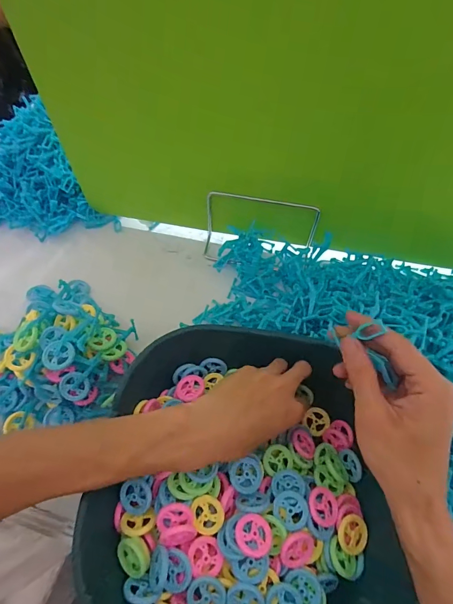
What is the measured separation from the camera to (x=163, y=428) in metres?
0.269

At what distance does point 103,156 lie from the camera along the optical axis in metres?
0.703

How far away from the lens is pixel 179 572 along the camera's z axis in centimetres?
27.5

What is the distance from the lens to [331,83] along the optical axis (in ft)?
2.736

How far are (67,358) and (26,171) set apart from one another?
35.4 cm

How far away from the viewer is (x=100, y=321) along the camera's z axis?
0.402 m

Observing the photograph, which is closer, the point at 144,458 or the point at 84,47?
the point at 144,458

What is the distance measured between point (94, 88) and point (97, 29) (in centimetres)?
9.5

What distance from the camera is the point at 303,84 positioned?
0.841 meters

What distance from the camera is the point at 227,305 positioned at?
44.8cm

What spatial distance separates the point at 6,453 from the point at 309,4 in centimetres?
98.5

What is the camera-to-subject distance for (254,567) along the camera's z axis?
27.6 cm

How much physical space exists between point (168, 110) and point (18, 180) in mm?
387

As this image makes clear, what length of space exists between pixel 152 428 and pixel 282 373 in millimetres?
124

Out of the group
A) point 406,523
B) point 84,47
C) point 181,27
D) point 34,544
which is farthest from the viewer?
point 181,27

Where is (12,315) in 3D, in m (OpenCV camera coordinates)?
(-0.284, 0.017, 0.463)

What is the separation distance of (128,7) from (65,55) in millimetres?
166

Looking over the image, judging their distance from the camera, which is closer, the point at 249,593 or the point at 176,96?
the point at 249,593

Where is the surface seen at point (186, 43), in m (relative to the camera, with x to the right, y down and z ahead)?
(-0.085, -0.549, 0.741)

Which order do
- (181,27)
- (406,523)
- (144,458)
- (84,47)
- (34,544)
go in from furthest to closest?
(181,27) > (84,47) > (34,544) > (144,458) > (406,523)

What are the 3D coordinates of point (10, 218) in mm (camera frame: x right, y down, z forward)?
(-324, -126, 526)

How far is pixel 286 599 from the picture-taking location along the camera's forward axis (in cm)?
27.4

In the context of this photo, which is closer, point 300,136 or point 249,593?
point 249,593
